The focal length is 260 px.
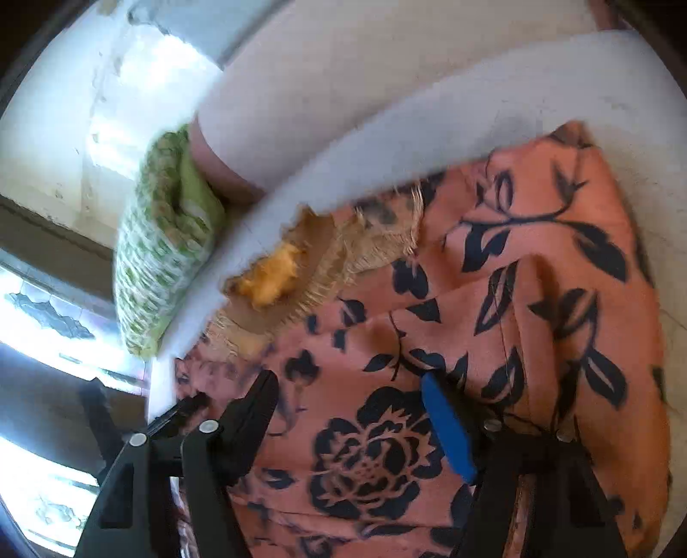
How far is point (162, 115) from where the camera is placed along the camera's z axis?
476 millimetres

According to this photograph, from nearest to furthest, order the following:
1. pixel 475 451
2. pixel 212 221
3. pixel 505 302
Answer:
1. pixel 475 451
2. pixel 505 302
3. pixel 212 221

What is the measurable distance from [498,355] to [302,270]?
0.184 m

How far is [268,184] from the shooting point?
0.364 metres

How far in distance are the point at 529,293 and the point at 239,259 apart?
378 millimetres

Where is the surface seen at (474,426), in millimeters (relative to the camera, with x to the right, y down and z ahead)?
(41, 41, 69)

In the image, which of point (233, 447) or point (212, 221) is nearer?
point (233, 447)

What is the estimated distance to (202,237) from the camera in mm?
406

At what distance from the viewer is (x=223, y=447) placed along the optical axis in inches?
2.49

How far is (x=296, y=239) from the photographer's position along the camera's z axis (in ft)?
0.802

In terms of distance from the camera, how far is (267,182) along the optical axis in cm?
36.0

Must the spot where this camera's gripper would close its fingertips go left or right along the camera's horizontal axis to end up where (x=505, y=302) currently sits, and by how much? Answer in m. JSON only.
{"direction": "right", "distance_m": 0.069}

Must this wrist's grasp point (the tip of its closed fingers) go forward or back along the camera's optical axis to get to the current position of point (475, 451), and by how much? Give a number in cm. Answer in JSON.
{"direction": "back", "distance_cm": 7.0}

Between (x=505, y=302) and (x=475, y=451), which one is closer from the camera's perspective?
(x=475, y=451)

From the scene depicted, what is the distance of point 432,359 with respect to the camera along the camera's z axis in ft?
0.400

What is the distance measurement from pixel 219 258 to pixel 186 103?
18.97 inches

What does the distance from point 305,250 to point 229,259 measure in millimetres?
222

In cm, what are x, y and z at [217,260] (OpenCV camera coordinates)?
(-22.2, -6.4, 42.3)

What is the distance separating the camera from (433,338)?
12.5cm

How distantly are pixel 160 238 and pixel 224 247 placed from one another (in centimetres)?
12.2

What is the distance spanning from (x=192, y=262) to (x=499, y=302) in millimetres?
445

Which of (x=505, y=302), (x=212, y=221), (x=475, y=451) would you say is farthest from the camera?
(x=212, y=221)

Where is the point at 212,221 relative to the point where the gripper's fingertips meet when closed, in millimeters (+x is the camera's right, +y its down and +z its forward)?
(-237, -173, 289)

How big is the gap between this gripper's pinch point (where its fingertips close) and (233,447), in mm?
74

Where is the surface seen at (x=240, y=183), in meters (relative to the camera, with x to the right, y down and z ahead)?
(-0.166, -0.183, 0.372)

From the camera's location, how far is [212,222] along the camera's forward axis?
0.418 meters
